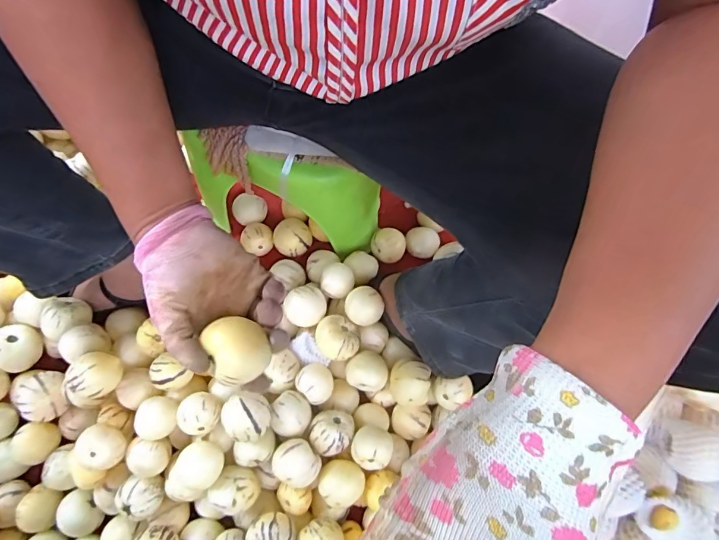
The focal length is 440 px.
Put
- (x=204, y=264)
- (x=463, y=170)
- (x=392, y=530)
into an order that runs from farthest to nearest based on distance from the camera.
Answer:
(x=204, y=264) → (x=463, y=170) → (x=392, y=530)

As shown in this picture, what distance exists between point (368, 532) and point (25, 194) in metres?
0.442

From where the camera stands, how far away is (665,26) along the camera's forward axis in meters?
0.224

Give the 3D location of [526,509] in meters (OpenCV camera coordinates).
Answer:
(0.051, 0.073, 0.133)

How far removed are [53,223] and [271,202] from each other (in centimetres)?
29.2

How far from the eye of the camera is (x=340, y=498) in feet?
1.618

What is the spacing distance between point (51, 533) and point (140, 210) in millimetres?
437

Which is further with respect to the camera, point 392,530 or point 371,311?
point 371,311

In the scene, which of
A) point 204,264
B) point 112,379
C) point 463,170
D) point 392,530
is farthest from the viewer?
point 112,379

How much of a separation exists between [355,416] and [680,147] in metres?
0.473

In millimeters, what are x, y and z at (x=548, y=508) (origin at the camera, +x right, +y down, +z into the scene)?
(57, 72, 132)

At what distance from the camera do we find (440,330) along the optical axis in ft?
1.599

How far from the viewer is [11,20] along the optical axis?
0.280 m

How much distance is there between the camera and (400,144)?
352 mm

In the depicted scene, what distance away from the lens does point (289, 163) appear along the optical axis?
49.2 centimetres

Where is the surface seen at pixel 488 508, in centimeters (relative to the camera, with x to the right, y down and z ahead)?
(4.0, 7.4, 13.5)

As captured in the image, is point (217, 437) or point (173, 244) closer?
point (173, 244)

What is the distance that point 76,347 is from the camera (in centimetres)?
51.1

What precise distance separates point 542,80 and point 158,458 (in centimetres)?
52.7

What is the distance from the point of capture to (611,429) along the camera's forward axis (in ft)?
0.457

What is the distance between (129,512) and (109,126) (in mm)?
417

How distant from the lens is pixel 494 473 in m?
0.138

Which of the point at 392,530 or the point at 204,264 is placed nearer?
the point at 392,530
